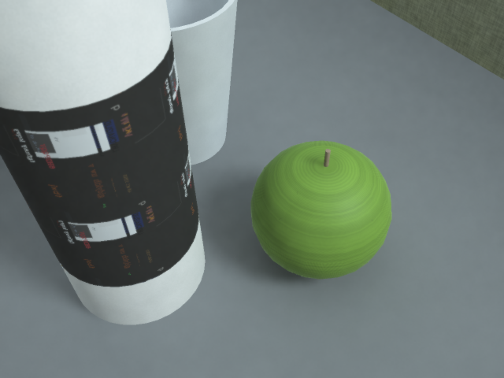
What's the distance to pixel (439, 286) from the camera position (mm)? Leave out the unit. 290
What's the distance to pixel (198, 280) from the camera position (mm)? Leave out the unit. 289
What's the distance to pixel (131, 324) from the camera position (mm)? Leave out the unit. 276
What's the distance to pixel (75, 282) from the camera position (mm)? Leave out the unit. 257
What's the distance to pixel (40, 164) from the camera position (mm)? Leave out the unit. 183
